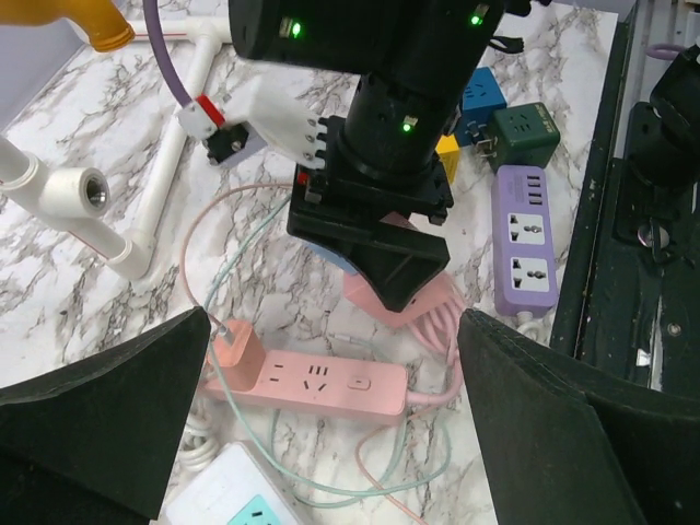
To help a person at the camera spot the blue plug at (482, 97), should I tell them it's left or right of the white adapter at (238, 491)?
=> right
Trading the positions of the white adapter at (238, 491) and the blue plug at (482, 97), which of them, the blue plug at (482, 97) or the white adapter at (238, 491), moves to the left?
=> the blue plug
